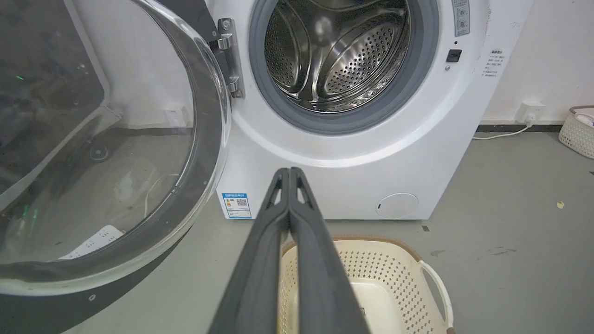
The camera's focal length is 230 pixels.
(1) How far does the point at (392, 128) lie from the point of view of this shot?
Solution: 49.6 cm
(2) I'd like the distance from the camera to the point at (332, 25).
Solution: 70.1 cm
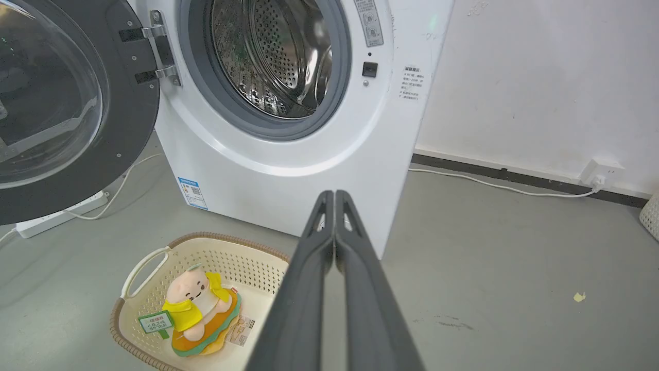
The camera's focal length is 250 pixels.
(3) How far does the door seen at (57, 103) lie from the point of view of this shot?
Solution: 36.3 cm
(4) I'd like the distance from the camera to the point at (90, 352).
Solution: 48.3 cm
